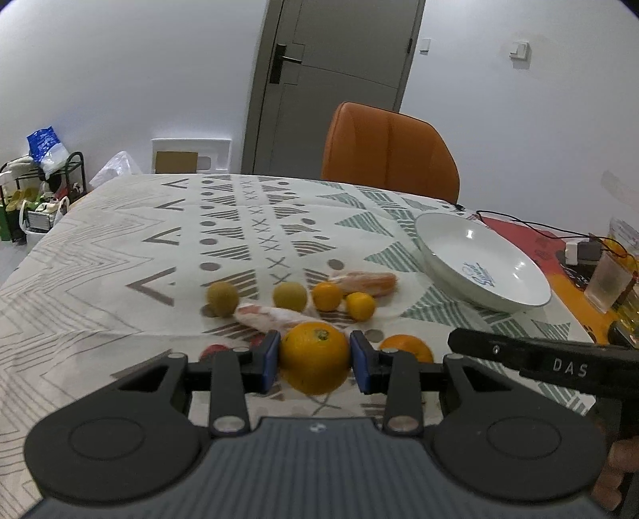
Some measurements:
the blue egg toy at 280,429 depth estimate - not in the image
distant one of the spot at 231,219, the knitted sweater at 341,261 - not in frame
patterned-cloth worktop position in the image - 100,256
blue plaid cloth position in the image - can't see any blue plaid cloth
